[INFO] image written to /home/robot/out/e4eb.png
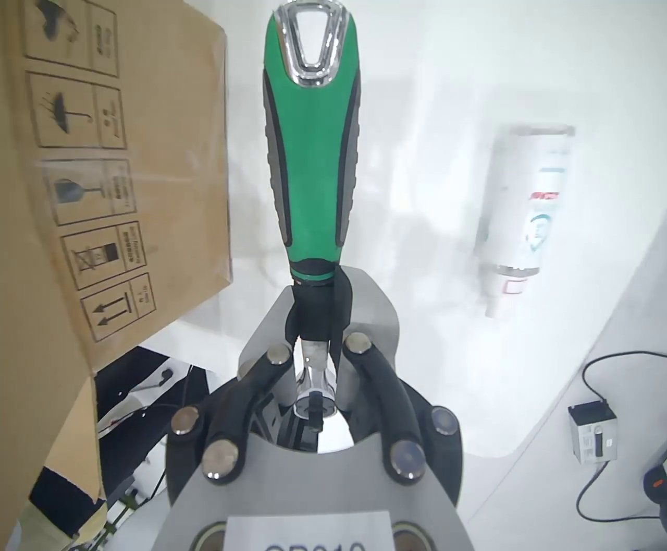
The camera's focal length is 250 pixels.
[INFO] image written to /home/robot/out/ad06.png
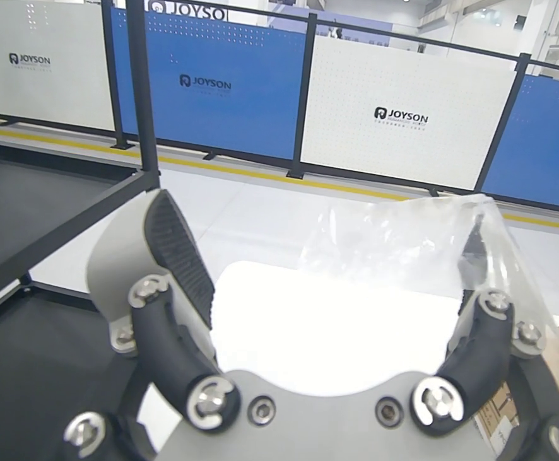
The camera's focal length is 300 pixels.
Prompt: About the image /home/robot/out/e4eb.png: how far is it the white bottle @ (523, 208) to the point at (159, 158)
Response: That's roughly 0.254 meters.

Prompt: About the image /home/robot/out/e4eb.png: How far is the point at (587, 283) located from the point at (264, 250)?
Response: Approximately 0.298 meters.

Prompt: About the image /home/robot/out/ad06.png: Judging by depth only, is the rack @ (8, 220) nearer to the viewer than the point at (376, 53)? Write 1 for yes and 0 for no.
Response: 1

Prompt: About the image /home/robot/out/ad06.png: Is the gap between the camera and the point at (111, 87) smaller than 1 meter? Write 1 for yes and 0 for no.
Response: 0

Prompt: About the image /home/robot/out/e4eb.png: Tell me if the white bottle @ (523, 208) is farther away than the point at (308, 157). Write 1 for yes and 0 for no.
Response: 1

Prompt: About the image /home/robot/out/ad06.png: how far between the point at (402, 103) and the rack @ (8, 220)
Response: roughly 2.269 meters

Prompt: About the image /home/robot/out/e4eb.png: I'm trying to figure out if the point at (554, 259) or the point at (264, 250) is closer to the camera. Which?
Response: Closer: the point at (554, 259)

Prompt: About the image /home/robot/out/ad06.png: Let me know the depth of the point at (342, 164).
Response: The camera is 2.415 meters from the point at (342, 164).

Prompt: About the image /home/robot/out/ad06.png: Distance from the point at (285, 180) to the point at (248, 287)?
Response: Close to 1.990 meters.

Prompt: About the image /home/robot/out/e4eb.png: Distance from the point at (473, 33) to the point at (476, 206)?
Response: Looks like 0.123 meters.

